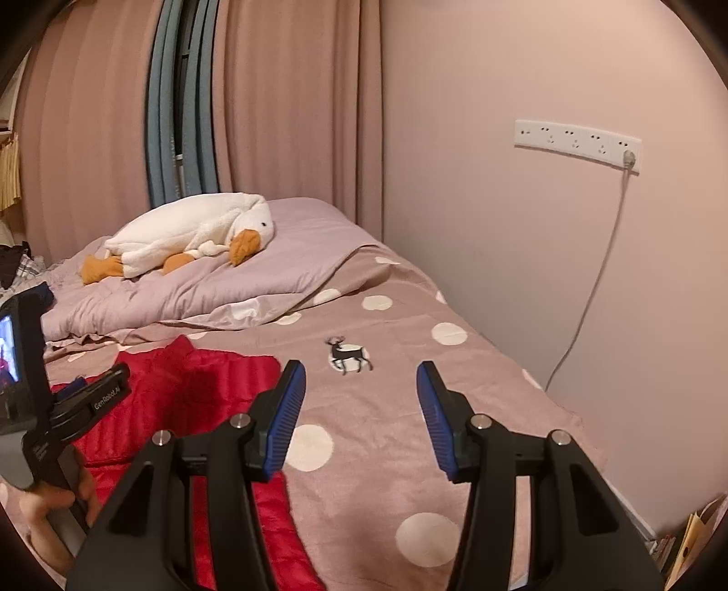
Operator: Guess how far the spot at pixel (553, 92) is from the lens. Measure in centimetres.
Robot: 48.2 cm
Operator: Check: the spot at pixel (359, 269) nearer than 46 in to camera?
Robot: Yes
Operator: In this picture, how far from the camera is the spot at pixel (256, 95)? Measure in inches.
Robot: 40.4 in
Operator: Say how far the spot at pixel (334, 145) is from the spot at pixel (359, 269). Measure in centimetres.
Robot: 99.1 cm
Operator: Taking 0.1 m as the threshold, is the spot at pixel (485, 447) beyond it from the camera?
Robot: No
